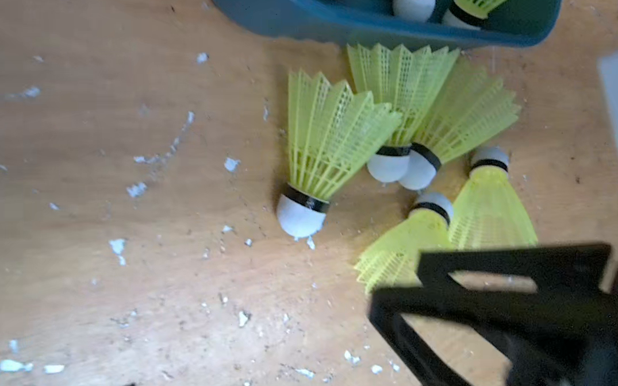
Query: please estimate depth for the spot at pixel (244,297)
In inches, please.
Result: 8.4 in
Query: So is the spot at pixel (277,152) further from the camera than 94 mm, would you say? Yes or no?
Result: yes
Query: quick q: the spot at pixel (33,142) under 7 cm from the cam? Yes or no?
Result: no
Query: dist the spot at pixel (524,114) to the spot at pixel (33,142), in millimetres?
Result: 391 mm
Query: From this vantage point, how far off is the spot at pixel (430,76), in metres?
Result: 0.225 m
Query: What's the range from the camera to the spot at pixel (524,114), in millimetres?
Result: 380 mm
